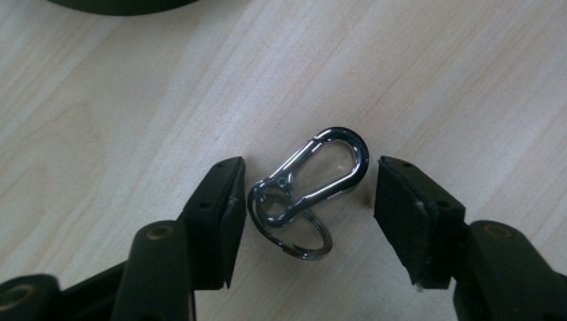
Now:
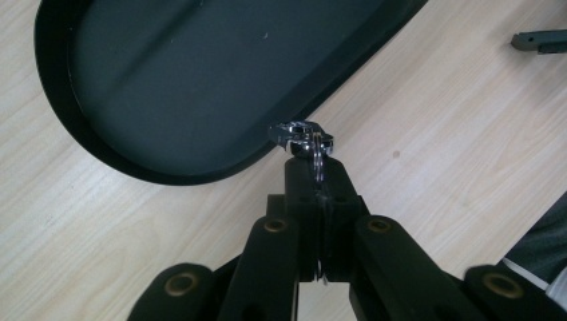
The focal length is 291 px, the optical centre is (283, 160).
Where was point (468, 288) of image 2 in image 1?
on the gripper
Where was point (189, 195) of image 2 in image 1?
[149, 51]
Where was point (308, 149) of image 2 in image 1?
moved
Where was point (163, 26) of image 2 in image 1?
out of view
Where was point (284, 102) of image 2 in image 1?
out of view
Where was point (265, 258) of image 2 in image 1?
on the gripper
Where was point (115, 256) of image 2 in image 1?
[29, 181]
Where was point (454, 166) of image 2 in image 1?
out of view
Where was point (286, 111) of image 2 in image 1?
out of view
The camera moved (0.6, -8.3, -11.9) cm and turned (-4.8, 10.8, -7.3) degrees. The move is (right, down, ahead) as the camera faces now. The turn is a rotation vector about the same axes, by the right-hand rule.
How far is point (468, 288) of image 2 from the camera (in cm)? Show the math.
Same point in image 1: it moves with the camera, so can't triangulate
Depth ≈ 5.6 cm
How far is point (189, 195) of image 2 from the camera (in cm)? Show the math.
Same point in image 1: (149, 51)
Lens distortion: small
Without the rotation = (149, 51) rotated by (4.8, -10.8, 7.3) degrees = (88, -15)
Parallax in y = -15 - 195 = -210 px
Pixels from centre = -15 - 160 = -175 px
Depth = (focal length · move down - pixels from centre · move ahead) / parallax = (291 · (-8.3) - (-175) · (-11.9)) / (-210) = (-2415.3 - 2082.5) / (-210) = -4497.8 / (-210) = 21.4 cm
